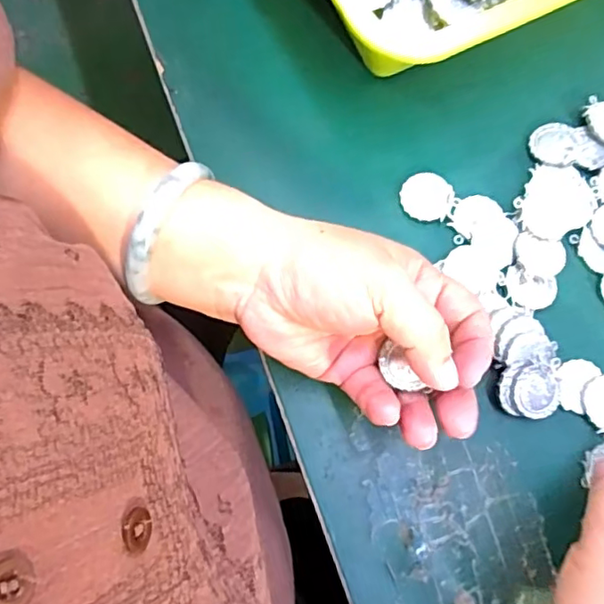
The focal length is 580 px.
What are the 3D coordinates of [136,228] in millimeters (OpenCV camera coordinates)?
(-68, -30, 240)

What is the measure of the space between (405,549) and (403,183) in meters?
0.191

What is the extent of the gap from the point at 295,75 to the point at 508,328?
188mm

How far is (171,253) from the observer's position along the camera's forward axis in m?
0.245

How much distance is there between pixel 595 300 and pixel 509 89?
5.31 inches

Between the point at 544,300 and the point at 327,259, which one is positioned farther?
the point at 544,300

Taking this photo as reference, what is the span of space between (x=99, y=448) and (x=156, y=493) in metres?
0.026

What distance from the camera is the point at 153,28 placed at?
0.343 m

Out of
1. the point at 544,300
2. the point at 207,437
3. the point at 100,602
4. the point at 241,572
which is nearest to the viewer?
the point at 100,602

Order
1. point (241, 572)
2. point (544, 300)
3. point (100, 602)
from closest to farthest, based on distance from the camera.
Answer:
point (100, 602) < point (241, 572) < point (544, 300)

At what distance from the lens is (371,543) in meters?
0.280

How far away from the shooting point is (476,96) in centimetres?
34.1

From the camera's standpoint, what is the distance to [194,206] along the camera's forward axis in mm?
246

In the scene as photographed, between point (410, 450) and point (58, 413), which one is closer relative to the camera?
point (58, 413)

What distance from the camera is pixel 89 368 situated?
180 millimetres

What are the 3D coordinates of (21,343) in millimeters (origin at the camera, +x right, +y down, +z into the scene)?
(-78, 12, 163)

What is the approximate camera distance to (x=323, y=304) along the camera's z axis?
0.229 m

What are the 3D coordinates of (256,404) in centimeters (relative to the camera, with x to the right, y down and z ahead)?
(-6.1, 13.7, 77.1)

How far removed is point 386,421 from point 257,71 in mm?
220

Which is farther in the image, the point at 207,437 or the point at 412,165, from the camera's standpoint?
the point at 412,165

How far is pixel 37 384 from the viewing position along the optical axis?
0.161 meters

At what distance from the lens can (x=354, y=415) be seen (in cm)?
29.3

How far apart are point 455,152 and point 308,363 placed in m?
0.156
